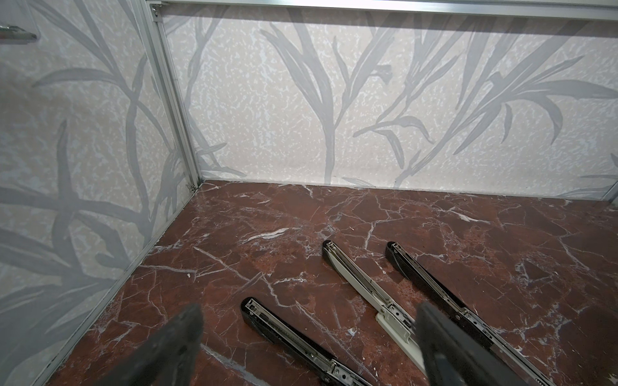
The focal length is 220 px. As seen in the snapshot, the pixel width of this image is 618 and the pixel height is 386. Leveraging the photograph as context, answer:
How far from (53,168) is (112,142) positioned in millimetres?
103

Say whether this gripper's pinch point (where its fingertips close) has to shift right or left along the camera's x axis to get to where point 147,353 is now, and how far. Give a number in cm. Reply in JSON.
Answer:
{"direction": "left", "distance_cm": 4.9}

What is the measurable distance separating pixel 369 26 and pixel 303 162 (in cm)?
33.1

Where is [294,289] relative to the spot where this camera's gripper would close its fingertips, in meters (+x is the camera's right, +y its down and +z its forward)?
(-0.023, 0.101, 0.268)

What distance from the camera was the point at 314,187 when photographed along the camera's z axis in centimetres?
60.3

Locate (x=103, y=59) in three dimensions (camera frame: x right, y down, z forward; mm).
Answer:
(-355, -215, 375)

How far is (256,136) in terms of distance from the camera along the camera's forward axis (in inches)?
23.13

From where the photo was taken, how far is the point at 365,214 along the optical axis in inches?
20.42

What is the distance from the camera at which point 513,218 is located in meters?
0.523

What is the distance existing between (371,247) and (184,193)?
524 mm

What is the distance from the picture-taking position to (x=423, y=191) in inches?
23.66

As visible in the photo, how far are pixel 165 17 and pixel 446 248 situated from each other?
736mm

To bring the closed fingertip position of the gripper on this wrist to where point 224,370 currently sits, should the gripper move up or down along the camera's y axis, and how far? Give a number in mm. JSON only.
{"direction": "down", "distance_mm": 159}

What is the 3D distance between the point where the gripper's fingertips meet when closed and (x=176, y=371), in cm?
5.1

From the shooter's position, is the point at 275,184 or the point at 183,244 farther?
the point at 275,184

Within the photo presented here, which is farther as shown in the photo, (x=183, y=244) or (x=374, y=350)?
(x=183, y=244)

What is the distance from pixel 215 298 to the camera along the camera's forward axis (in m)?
0.345

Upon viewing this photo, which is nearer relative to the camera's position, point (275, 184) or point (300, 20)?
point (300, 20)

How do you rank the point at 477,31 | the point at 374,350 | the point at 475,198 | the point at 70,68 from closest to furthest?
the point at 374,350 < the point at 70,68 < the point at 477,31 < the point at 475,198

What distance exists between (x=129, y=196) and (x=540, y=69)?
920mm

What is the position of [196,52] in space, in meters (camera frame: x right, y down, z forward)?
(-0.252, -0.293, 0.488)

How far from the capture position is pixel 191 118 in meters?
0.565

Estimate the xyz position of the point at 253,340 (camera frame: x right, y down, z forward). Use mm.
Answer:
(-75, 192, 299)

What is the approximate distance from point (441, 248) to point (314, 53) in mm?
473

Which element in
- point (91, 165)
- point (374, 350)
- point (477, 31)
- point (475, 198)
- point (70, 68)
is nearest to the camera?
point (374, 350)

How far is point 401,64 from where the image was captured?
489mm

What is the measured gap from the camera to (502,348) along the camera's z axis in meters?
0.273
